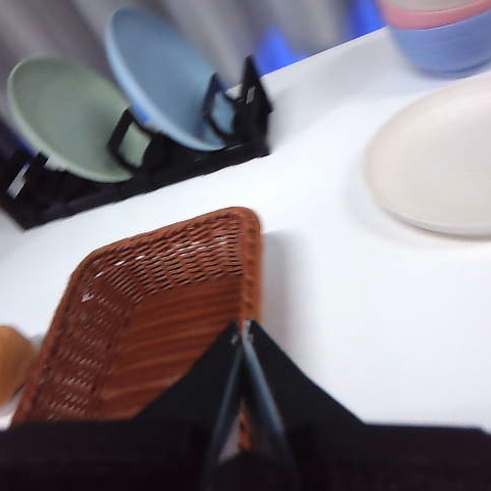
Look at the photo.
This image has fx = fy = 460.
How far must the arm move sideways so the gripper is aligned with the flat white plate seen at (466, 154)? 8.1 in right
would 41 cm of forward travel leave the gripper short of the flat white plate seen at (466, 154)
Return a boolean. false
